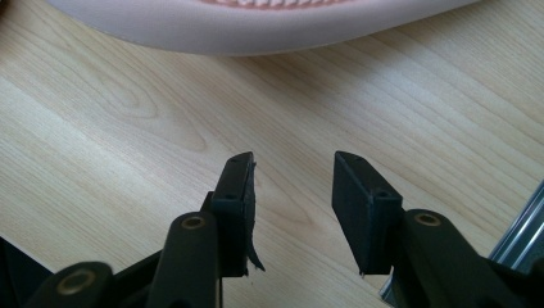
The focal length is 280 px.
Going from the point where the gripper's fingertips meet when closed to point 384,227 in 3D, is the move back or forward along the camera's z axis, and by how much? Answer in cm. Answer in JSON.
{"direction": "back", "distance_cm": 3.8}

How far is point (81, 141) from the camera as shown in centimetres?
17.2

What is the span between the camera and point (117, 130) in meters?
0.172

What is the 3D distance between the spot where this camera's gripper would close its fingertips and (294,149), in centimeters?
6.0

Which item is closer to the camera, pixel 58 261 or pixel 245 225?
pixel 245 225

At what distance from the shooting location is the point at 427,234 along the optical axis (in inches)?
2.55

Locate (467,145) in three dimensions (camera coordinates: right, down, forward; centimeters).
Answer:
(12.1, -0.6, 17.0)

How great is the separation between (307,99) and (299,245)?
90mm

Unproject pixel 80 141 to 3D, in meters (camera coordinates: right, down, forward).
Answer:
(-0.119, -0.008, 0.172)

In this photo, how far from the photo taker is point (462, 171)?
0.170 metres

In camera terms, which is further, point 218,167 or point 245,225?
point 218,167

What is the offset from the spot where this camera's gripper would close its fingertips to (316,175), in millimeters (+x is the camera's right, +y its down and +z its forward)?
(19, 4, 59)

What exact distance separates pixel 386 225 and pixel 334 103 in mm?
109

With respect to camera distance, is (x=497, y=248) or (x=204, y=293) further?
(x=497, y=248)

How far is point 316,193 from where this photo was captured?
171 mm

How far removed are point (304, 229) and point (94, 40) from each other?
0.175 m

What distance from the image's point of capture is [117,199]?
0.564ft

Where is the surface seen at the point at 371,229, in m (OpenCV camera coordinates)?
(0.027, 0.020, 0.074)

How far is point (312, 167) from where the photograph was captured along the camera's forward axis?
0.171m

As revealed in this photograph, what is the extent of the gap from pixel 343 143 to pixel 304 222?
0.178 feet

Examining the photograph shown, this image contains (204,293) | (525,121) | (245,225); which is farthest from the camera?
(525,121)

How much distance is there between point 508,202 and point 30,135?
30.0 centimetres

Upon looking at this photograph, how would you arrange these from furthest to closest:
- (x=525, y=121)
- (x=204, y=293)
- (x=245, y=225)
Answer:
(x=525, y=121), (x=245, y=225), (x=204, y=293)

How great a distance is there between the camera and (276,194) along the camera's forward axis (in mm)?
171

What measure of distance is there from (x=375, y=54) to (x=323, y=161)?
0.238 ft

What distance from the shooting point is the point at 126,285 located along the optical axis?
62 mm

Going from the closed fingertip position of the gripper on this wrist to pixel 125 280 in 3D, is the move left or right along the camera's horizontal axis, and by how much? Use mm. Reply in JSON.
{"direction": "left", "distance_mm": 41}
